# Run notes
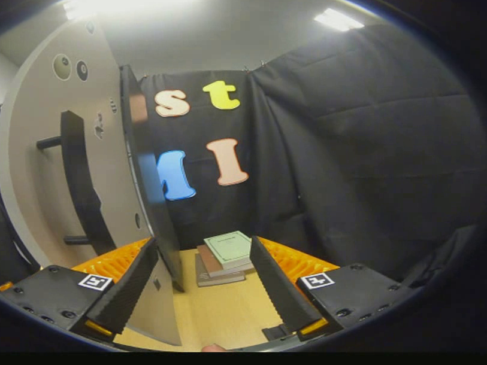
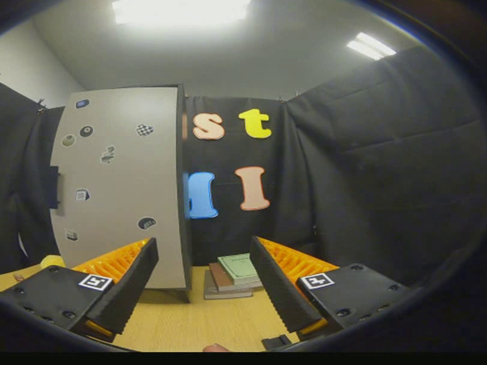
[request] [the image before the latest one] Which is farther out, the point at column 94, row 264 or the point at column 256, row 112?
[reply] the point at column 256, row 112
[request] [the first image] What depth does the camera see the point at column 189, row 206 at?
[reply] 930 mm
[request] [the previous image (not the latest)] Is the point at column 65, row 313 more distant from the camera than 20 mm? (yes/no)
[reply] yes
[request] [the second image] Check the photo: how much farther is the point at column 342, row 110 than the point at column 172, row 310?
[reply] 363 mm
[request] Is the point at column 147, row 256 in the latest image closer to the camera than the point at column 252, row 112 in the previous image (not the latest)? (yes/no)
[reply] yes
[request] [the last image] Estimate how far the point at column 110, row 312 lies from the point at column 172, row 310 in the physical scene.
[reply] 562 mm
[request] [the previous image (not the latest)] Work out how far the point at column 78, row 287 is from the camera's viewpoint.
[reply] 52 mm
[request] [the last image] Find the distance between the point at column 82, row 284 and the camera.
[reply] 55 mm
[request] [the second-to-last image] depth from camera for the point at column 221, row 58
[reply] 1006 mm
